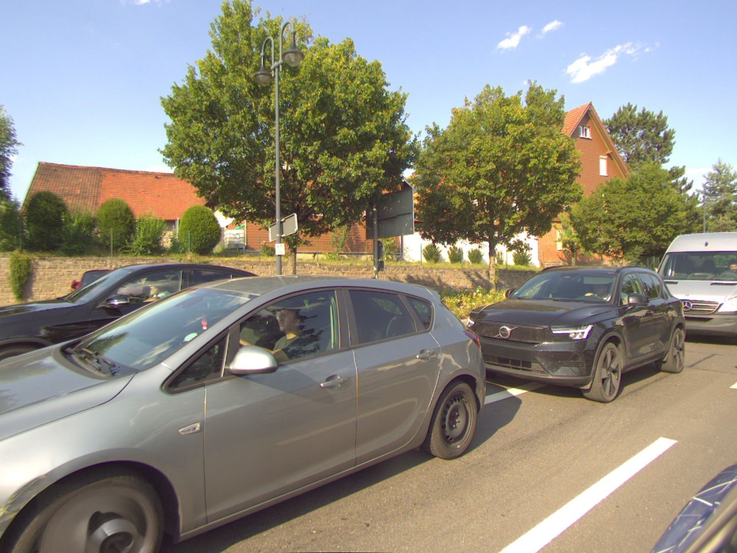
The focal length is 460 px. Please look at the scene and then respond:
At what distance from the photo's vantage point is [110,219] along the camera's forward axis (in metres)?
20.3

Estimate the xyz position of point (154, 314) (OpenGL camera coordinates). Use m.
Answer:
(-1.60, -0.27, -3.31)

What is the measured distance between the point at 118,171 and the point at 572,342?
44029 mm

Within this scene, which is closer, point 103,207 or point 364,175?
point 364,175

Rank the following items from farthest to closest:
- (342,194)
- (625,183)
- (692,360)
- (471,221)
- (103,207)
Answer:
(625,183) → (103,207) → (471,221) → (342,194) → (692,360)

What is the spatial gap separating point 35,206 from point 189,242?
6.50m

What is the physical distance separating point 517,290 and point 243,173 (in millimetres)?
8270

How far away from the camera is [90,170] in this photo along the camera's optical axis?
3904cm

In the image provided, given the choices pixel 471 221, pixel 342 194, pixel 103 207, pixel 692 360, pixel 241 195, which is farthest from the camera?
pixel 103 207

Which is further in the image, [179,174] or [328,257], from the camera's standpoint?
[328,257]

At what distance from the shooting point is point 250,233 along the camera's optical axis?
25.6 metres

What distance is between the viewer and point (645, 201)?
2361 cm

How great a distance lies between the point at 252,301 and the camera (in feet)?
8.85

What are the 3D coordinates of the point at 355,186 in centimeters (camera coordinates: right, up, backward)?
(-36, 235, -1242)

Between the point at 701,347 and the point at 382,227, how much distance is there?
8.95 meters

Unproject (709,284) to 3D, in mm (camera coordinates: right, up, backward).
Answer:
(7572, -167, -10714)

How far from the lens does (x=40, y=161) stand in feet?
124

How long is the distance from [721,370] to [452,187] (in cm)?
1184

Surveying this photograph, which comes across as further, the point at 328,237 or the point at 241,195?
the point at 328,237

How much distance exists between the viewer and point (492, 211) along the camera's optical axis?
18.5 m

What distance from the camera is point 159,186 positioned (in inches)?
1575

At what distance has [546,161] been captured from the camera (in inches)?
672

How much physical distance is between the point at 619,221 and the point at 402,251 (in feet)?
39.9
